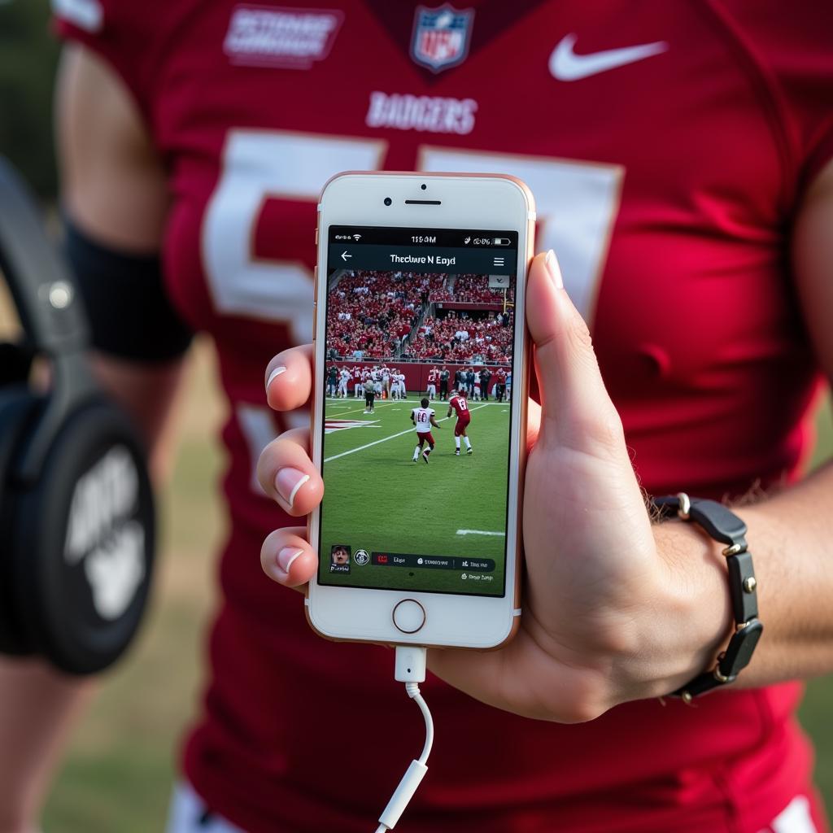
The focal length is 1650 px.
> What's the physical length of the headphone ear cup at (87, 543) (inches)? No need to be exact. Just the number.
4
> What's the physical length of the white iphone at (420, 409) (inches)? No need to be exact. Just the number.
5
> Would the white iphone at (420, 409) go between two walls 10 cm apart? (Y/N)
Y
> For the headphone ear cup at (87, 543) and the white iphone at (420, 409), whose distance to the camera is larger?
headphone ear cup
